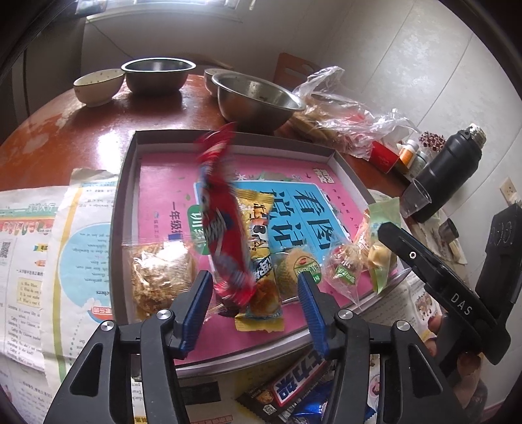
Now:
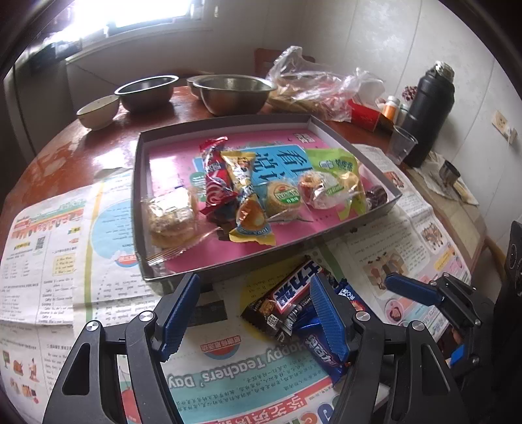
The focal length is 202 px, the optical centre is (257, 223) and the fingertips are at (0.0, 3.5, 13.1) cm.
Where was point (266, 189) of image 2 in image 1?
[284, 258]
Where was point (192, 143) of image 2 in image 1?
[196, 157]
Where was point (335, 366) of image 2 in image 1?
out of view
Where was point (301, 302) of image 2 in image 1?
[301, 395]
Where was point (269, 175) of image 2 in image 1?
[283, 227]
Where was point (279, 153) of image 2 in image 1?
[297, 194]
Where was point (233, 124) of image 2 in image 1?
[249, 143]
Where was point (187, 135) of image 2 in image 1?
[191, 146]
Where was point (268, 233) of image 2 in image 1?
[279, 316]
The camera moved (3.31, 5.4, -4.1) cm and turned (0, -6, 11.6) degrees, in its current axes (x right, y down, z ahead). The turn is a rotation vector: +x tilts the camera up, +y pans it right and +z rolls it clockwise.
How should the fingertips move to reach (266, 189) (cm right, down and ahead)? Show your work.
Same point in image 1: (284, 258)
Lens distortion: small
Corrected for the turn = (284, 258) rotated by (0, 6, -11.6) degrees = (312, 250)
Disparity in y = 250 - 189 = 61 px
Pixels from centre = 250 - 223 = 27 px
Depth = (focal length · move down - pixels from centre · move ahead) / disparity = (202 · 5.4 - 27 · (-4.1)) / 61 = (1090.8 - (-110.7)) / 61 = 1201.5 / 61 = 19.7 cm
Right of the camera = (x - centre x) · depth / focal length = (266 - 257) · 19.7 / 202 = 0.9 cm
Down from the camera = (y - centre y) · depth / focal length = (189 - 223) · 19.7 / 202 = -3.3 cm
Offset = (right, down, depth) - fingertips = (0.9, -3.3, 19.7) - (0.0, 3.5, 13.1) = (0.9, -6.8, 6.6) cm
Would closing now pinch that exact spot? no
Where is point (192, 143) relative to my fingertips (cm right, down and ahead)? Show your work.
Same point in image 1: (196, 157)
Lens distortion: too large to triangulate
Depth ≈ 26.7 cm
Right of the camera ≈ -9.4 cm
Down from the camera ≈ -11.6 cm
Offset = (right, down, depth) - fingertips = (-9.4, -11.6, 26.7) - (0.0, 3.5, 13.1) = (-9.4, -15.1, 13.6) cm
Would closing now pinch that exact spot? no
